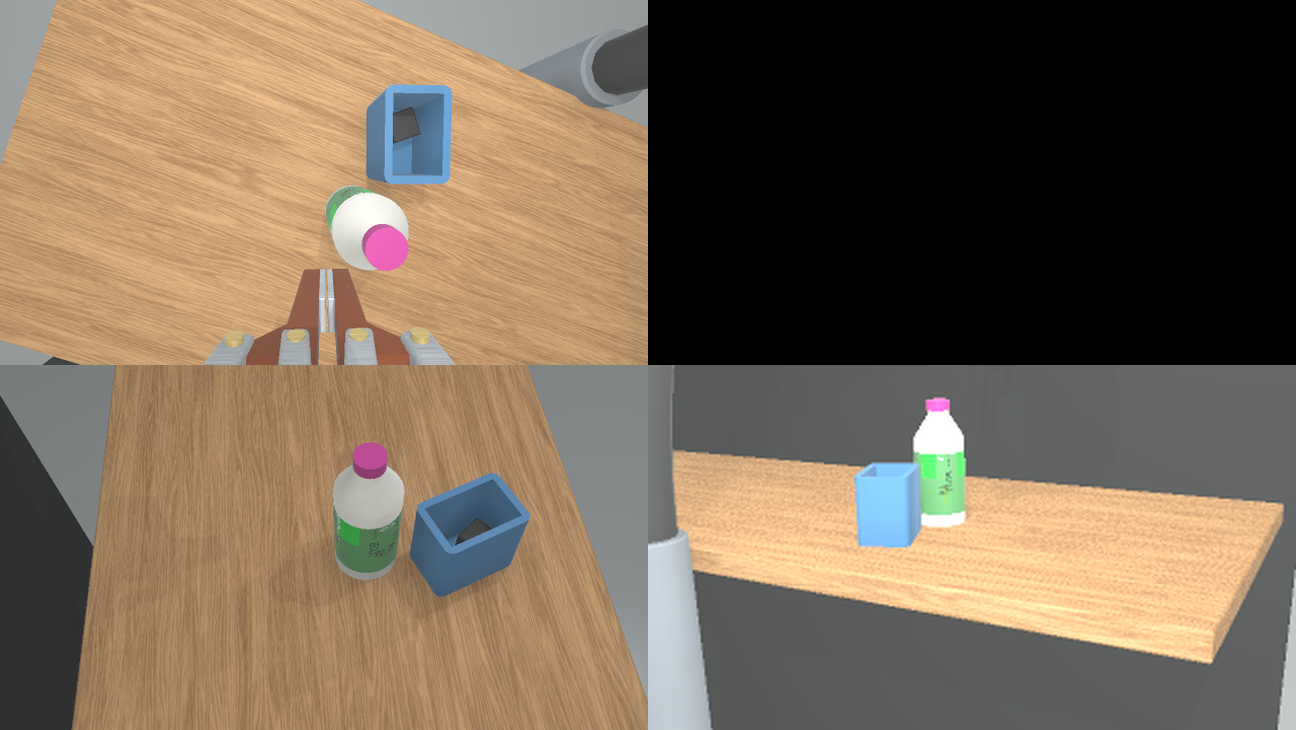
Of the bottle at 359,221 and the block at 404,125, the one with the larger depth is the block.
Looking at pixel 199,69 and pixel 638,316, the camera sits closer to pixel 199,69.
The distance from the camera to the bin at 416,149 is 33.6 cm.
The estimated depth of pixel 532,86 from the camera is 35.8 cm.
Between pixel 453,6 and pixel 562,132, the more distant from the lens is pixel 453,6.
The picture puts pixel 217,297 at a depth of 35.1 cm.
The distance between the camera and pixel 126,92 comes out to 33.0 cm.
